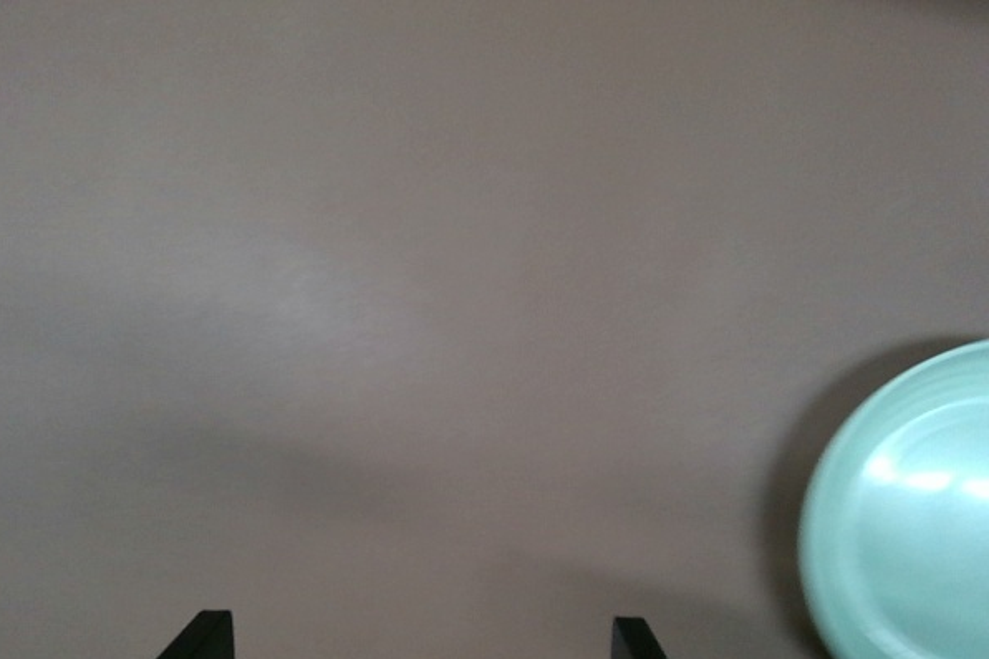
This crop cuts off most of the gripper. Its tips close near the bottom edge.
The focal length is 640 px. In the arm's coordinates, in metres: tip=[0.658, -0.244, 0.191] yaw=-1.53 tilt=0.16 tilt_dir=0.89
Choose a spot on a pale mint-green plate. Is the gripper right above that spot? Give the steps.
Pale mint-green plate: pixel (906, 548)
Where the gripper would land: (487, 521)
Offset right in the picture ≈ 0.215 m
Offset up in the picture ≈ -0.013 m
Picture right, in the arm's axes = (cos(yaw), sin(yaw)) = (cos(-1.53), sin(-1.53)) = (0.041, -0.999)
Picture up, in the arm's axes = (-sin(yaw), cos(yaw)) = (0.999, 0.041)
Move = offset right * picture right + offset up * picture up = 0.215 * (0.041, -0.999) + (-0.013) * (0.999, 0.041) = (-0.004, -0.215) m
New position = tip + move = (0.658, -0.244) + (-0.004, -0.215) = (0.654, -0.459) m
Length of the move = sqrt((-0.004)^2 + (-0.215)^2) = 0.215 m
Lined up (within 0.02 m)? 0.215 >= 0.02, so no
